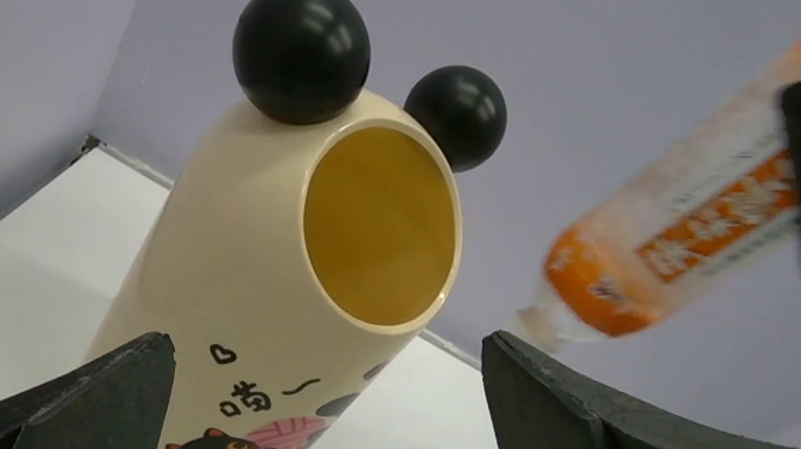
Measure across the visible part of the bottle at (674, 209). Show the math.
Actual size: about 5.9 cm
Opposite edges: (643, 170), (726, 273)
Size in the image = sqrt((726 - 643)^2 + (273 - 170)^2) = 132 px
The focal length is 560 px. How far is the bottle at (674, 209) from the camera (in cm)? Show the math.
Depth = focal length * actual size / size in the image = 560 * 5.9 / 132 = 25.0 cm
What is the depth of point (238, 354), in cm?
32.6
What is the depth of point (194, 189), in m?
0.317
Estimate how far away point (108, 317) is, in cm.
40.4
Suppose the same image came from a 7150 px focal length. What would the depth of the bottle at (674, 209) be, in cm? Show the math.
Depth = focal length * actual size / size in the image = 7150 * 5.9 / 132 = 319.6 cm
